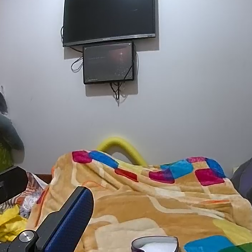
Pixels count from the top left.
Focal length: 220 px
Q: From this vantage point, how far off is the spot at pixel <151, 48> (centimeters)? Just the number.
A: 159.2
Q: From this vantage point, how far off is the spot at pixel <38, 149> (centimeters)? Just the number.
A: 189.3
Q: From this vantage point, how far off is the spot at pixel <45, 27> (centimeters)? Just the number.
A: 169.4
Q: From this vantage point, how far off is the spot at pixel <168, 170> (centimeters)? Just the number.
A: 100.6
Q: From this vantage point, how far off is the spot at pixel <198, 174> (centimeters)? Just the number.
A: 90.5
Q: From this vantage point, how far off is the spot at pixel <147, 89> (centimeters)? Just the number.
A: 165.2
